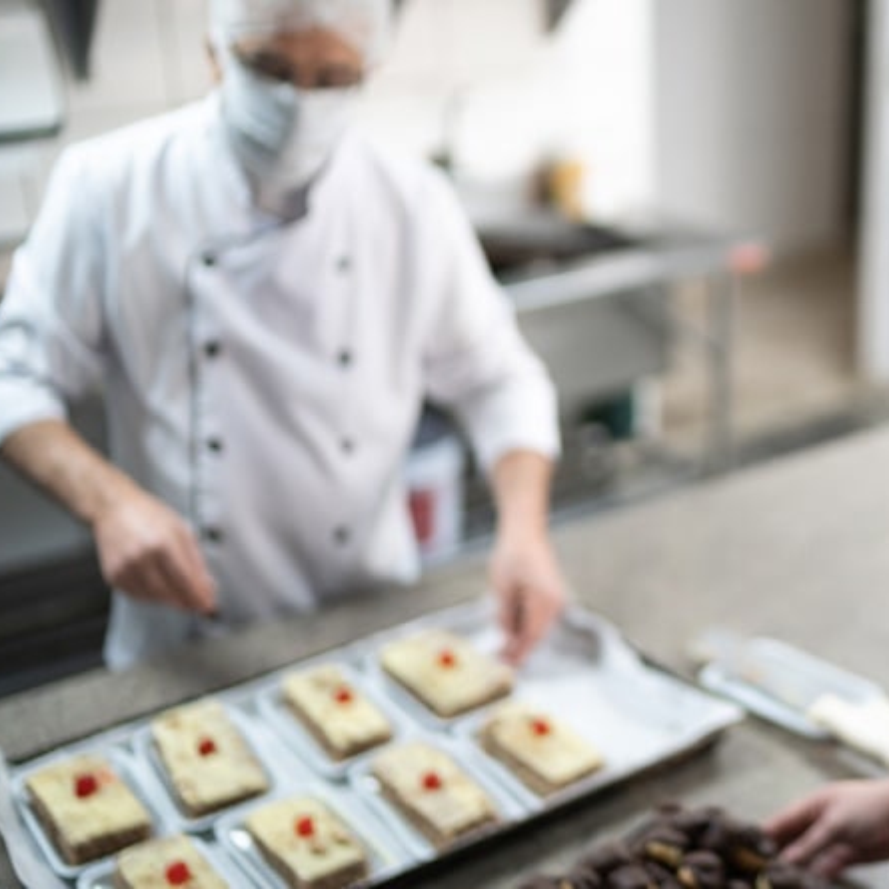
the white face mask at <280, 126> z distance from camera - 2.16 metres
